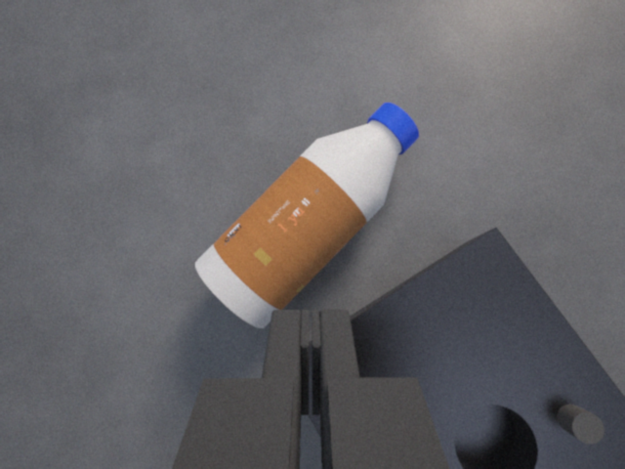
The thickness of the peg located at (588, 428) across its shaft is 1.3 cm.
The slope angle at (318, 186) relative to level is 0 degrees.
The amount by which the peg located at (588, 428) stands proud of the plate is 1.2 cm.
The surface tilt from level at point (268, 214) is 21 degrees.
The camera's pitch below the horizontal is 79 degrees.
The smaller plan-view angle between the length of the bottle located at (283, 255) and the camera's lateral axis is 45 degrees.
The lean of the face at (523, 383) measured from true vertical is 90 degrees.
